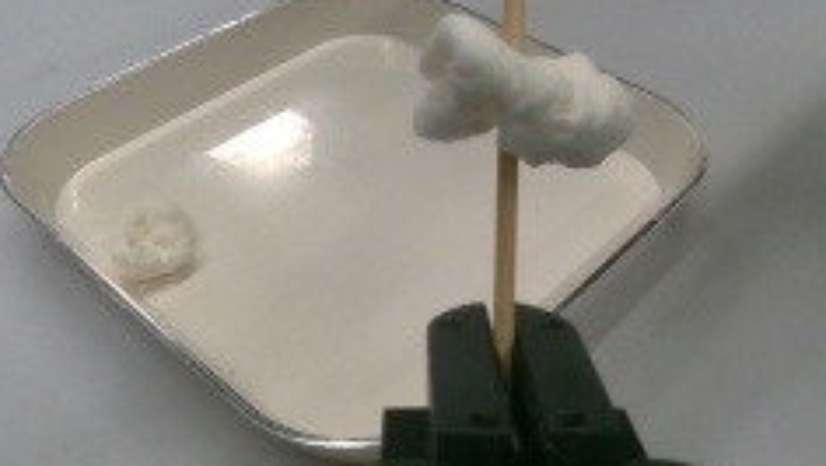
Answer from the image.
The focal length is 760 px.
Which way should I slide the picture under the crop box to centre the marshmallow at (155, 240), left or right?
Right

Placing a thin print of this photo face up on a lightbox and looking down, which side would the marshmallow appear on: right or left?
Left

